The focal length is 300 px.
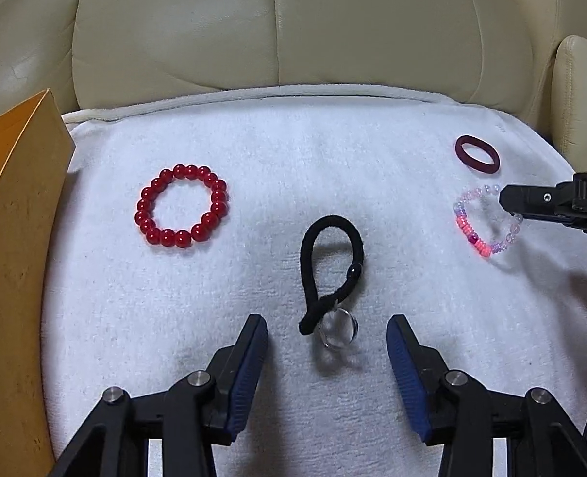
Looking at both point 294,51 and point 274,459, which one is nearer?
point 274,459

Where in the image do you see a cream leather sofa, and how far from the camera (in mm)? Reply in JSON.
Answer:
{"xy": [276, 10], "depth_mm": 224}

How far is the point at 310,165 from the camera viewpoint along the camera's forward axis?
0.648 ft

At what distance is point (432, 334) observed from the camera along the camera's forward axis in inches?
5.14

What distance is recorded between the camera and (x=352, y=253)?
156mm

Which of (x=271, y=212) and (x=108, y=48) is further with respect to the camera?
(x=108, y=48)

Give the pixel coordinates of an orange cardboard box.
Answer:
(8, 212)

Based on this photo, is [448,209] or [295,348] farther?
[448,209]

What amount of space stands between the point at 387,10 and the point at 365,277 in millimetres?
289

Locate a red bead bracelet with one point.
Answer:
[182,205]

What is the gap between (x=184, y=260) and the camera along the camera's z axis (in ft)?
0.484

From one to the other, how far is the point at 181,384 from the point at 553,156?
18.14 inches

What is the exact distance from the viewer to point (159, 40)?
0.737ft

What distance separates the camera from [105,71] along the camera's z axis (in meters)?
0.233

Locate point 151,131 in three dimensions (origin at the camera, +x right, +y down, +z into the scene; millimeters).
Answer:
(-123, -90, 223)

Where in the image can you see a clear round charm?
(338, 330)

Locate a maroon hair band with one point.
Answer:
(477,155)

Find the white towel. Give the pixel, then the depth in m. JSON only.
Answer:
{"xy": [276, 164], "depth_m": 0.196}

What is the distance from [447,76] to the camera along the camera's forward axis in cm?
29.1

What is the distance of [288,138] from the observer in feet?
0.712

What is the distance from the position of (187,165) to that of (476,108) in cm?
34.8

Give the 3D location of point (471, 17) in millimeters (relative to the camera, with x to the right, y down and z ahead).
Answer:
(223, -298, 259)

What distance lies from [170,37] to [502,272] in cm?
34.5
